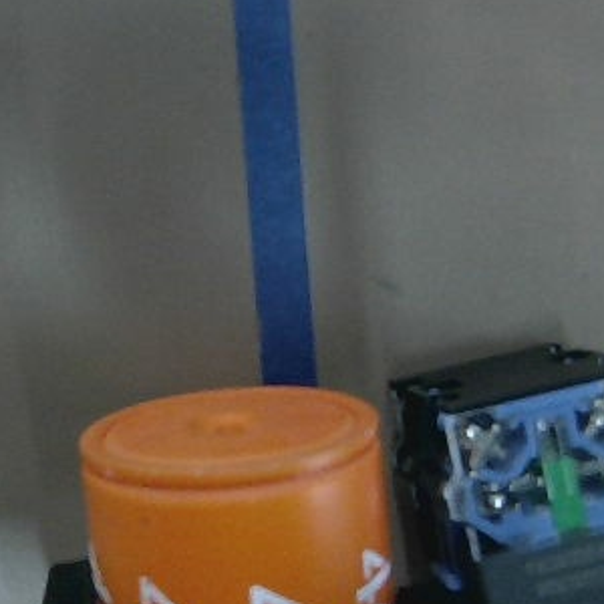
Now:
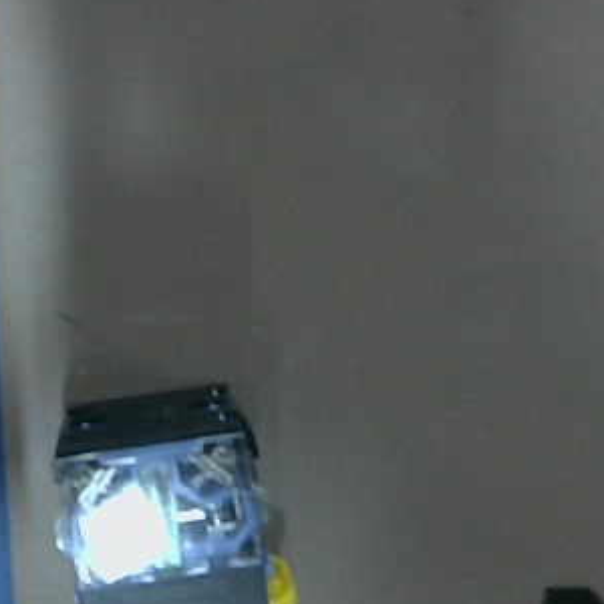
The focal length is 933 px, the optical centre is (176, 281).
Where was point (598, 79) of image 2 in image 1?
out of view
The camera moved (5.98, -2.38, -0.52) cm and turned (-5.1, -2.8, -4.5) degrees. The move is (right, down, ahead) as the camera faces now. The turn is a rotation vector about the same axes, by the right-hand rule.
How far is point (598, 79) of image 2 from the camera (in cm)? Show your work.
Same point in image 1: out of view, so can't triangulate
Depth ≈ 16.6 cm
